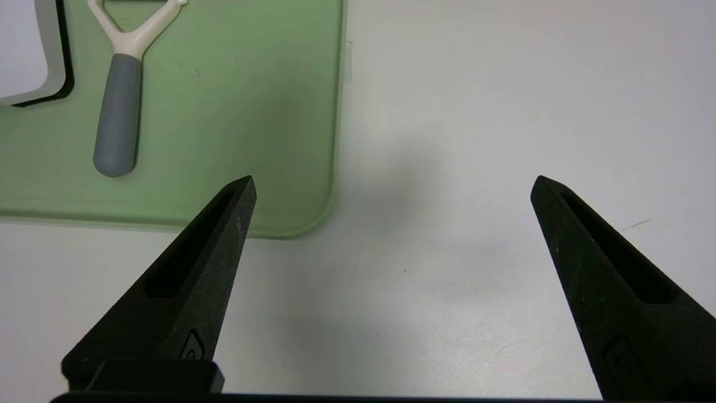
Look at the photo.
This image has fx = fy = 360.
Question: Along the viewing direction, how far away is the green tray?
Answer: Around 25.9 cm.

